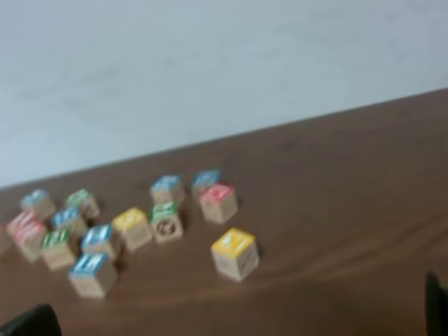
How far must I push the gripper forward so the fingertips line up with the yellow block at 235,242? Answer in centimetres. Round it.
22

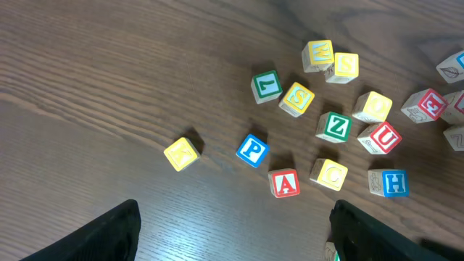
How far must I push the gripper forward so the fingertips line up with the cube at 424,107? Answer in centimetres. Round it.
20

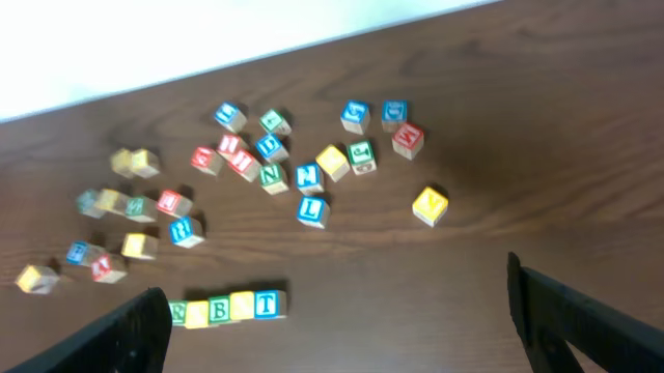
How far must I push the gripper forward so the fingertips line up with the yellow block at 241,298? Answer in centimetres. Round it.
24

